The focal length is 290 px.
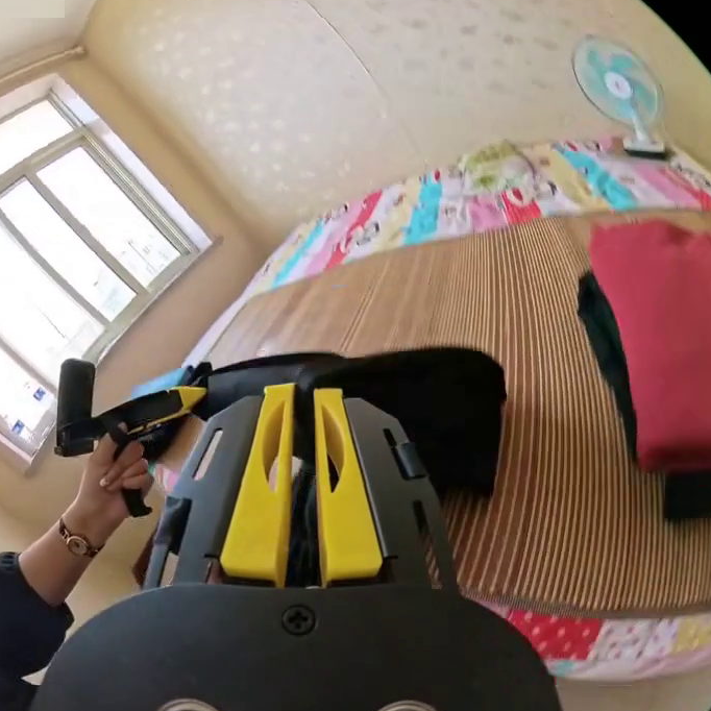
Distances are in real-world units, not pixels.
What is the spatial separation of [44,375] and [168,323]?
77.9 cm

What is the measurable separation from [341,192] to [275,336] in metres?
1.112

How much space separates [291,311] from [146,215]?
5.160 feet

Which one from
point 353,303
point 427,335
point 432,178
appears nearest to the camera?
point 427,335

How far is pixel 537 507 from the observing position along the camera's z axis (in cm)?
26.3

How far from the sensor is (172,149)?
147.6cm

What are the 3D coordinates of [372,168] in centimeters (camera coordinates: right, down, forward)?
(12.6, -97.4, 139.2)

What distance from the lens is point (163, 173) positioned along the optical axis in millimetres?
1447

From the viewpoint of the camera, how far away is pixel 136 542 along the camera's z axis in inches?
44.80

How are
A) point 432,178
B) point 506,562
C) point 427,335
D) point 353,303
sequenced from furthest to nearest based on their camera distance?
point 432,178 > point 353,303 > point 427,335 > point 506,562

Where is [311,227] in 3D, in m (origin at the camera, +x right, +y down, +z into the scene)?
(-0.229, -0.733, 1.593)

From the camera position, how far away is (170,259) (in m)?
1.701

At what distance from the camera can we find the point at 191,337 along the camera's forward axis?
5.081 ft

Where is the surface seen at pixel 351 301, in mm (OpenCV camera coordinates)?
(-8, -142, 776)

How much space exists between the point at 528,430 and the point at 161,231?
2.226 meters

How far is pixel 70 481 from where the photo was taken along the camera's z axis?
89.3cm

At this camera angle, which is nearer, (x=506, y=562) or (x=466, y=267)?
(x=506, y=562)

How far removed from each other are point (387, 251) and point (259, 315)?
20.40 inches

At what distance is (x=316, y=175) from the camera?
4.941 feet

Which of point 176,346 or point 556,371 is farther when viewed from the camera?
point 176,346

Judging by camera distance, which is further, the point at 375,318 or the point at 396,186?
the point at 396,186

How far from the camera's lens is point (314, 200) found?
1628 millimetres

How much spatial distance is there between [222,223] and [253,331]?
49.20 inches
